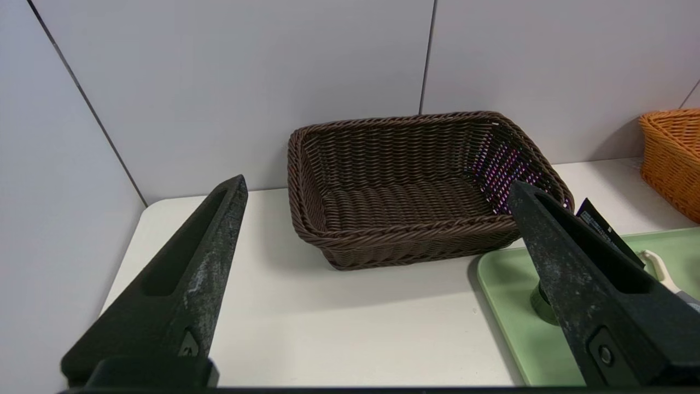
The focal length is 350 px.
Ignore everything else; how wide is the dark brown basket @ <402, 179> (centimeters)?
18.9
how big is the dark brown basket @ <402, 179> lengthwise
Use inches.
11.6
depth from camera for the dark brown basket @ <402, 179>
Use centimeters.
51.6
